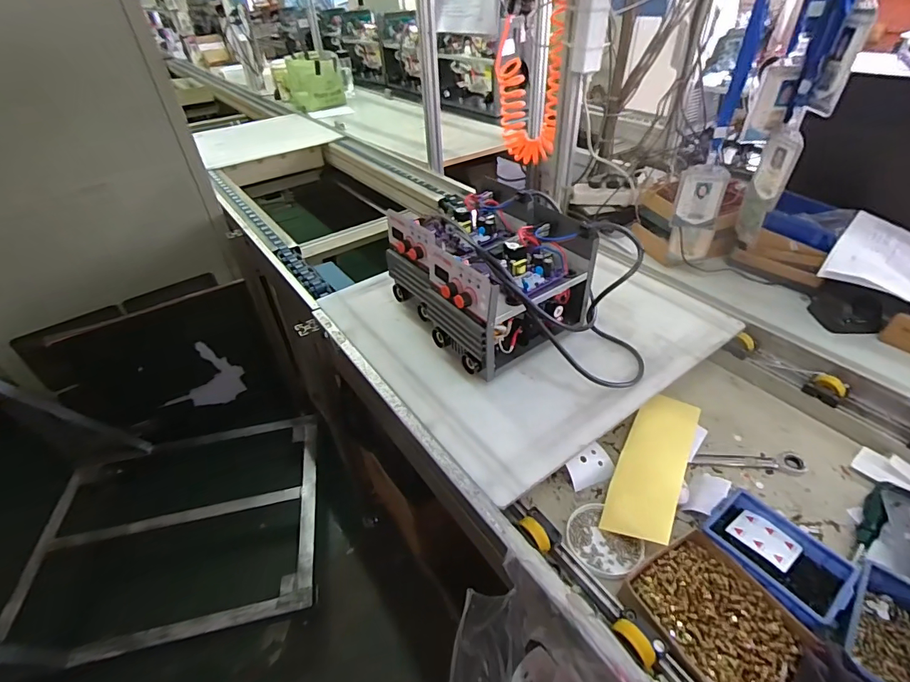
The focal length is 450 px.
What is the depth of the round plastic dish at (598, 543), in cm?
59.9
